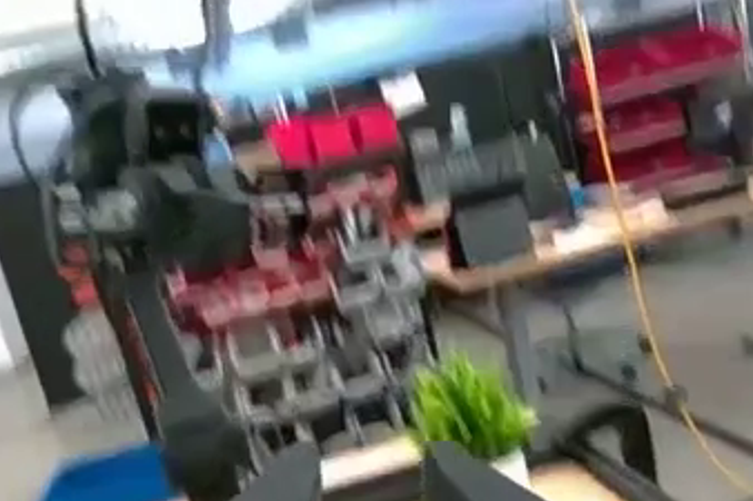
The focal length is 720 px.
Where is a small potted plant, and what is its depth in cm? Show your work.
Position in the image: (468, 406)
Edge pixels: (415, 389), (532, 433)
Apparent size = √((532 − 415)² + (433 − 389)²) = 125 px
Actual size ≈ 10.6 cm
Distance from the camera = focal length × actual size / apparent size = 720 × 10.6 / 125 = 61.1 cm
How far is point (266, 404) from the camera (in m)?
2.390
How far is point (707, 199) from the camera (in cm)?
239.3
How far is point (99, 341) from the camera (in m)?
2.857
